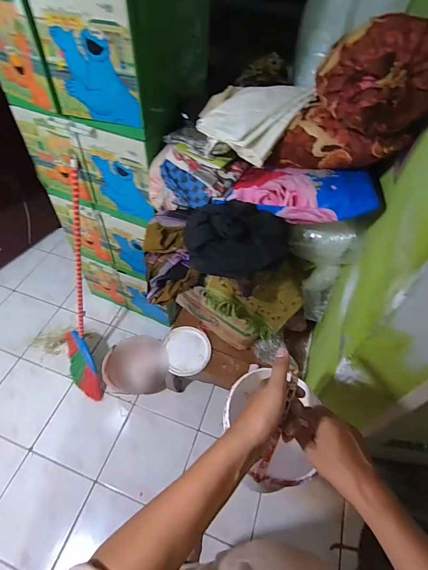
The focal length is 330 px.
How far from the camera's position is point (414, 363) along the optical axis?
627 millimetres

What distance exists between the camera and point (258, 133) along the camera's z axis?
764 millimetres

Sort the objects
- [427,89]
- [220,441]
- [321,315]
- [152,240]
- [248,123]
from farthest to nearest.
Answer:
[321,315] > [152,240] > [248,123] > [427,89] > [220,441]

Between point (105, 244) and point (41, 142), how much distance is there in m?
0.459

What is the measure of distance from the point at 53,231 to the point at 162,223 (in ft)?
4.994

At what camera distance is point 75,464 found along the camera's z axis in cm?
137.6

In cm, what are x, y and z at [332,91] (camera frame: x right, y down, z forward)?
(22.6, -37.1, 60.0)

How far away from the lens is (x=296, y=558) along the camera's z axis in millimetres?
423

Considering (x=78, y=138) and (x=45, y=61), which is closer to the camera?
(x=45, y=61)

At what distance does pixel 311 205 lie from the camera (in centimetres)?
77.9

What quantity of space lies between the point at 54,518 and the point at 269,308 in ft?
3.820

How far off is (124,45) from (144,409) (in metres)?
1.338

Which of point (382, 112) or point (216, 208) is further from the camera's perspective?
point (216, 208)

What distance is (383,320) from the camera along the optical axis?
1.871ft

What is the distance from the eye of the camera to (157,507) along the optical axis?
0.382m

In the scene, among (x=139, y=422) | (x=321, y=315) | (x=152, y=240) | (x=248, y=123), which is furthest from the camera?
(x=139, y=422)

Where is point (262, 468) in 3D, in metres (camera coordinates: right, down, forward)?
(0.074, 0.275, 0.519)

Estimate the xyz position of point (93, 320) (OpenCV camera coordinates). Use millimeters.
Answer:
(-633, 179, 1729)

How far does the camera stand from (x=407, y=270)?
51.7 cm

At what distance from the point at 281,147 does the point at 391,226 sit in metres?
0.326

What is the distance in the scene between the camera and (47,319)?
1742 mm

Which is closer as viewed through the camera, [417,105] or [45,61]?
[417,105]

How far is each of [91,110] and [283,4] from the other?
162.0 cm
